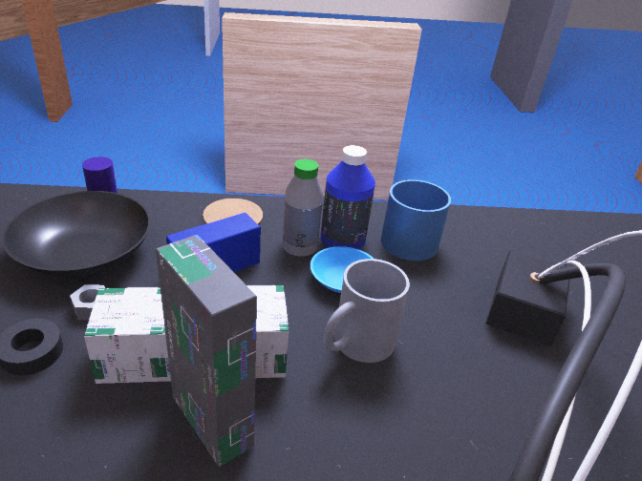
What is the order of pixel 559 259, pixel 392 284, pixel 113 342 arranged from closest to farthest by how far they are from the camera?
pixel 113 342, pixel 392 284, pixel 559 259

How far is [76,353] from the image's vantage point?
22.02 inches

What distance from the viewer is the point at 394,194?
2.483 feet

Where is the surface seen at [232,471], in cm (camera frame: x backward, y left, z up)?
(-47.1, 7.8, -20.5)

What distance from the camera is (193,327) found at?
0.404 m

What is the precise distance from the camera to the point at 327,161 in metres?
2.141

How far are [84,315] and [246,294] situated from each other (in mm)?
304

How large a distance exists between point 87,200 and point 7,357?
11.03 inches

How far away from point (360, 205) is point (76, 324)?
375 mm

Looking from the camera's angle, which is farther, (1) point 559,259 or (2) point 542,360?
(1) point 559,259

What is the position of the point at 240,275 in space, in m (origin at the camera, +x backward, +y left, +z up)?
(-0.688, 0.104, -0.045)

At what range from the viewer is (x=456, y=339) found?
630 mm

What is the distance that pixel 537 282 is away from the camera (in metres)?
0.643

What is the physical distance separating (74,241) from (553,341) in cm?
61.2

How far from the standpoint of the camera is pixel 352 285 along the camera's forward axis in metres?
0.600

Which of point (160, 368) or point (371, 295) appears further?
point (371, 295)

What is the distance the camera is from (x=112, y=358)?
1.680 feet

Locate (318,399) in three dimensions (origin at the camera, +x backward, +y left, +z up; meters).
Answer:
(-0.543, 0.003, -0.161)

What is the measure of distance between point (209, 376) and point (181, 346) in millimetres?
52

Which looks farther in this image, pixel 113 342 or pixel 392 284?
pixel 392 284

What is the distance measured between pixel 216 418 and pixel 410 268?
0.379 metres

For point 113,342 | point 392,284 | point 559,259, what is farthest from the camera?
point 559,259

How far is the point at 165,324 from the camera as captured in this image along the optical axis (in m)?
0.463
